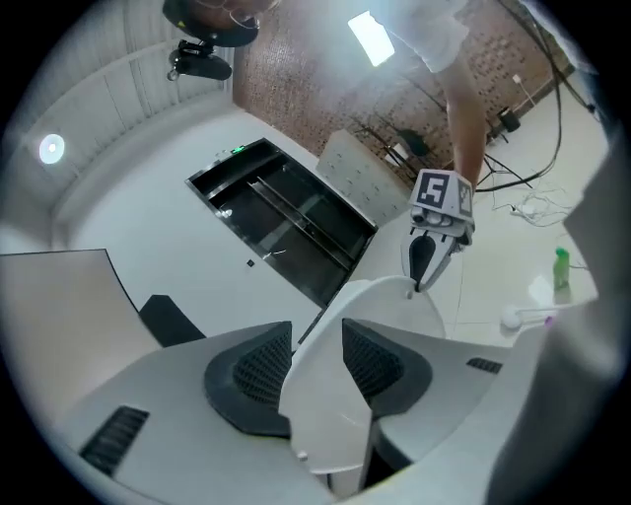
- Please report the distance between the lens and the spot at pixel column 248, row 289. [m] A rough figure will do. Return JSON.
- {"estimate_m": 1.9}
- From where this photo was taken, how far away is the spot at pixel column 393, row 194 in m? A rough figure will do. Return JSON.
- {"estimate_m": 2.3}
- At what distance from the camera does the spot at pixel column 398, row 195 appear in m? A rough figure will do. Return JSON.
- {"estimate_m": 2.2}
- how far away is the spot at pixel column 378, row 233 from the camera in this shot
[m] A rough figure will do. Return JSON.
- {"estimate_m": 2.9}
- Find the depth of the spot at pixel column 230, row 222. [m] A rough figure will do. Return JSON.
- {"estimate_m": 2.1}
